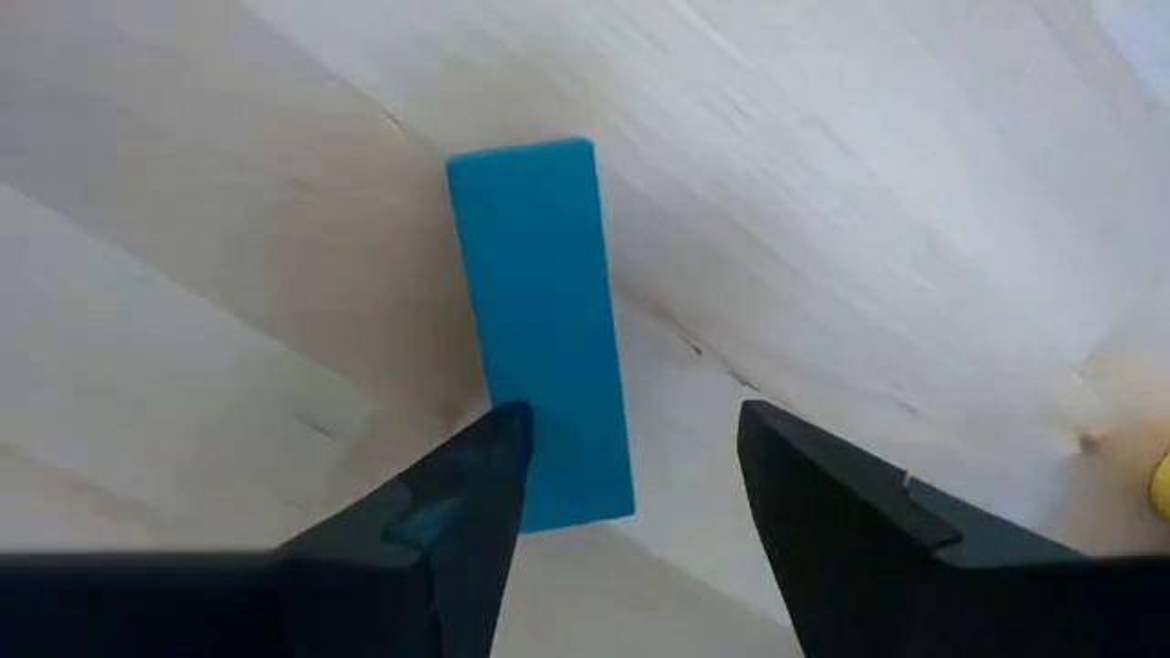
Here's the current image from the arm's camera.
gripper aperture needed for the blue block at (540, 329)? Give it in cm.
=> 2.2 centimetres
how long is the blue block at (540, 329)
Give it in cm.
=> 6.6 centimetres
